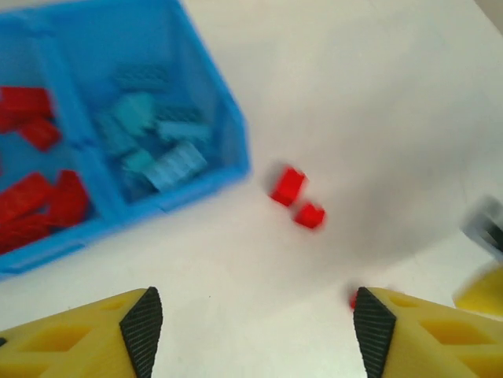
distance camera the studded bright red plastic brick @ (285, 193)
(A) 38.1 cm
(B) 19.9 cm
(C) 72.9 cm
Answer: (A)
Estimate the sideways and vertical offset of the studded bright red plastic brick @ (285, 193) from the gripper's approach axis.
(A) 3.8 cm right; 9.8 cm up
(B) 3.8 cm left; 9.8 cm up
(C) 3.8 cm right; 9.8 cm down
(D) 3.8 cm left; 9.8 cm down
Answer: (C)
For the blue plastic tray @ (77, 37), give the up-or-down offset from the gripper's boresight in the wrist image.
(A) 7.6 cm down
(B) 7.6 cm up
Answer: (B)
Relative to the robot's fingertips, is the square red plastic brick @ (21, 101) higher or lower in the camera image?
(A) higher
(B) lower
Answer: (A)
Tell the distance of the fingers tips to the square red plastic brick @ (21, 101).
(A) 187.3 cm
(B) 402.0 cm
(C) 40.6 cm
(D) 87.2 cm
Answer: (C)
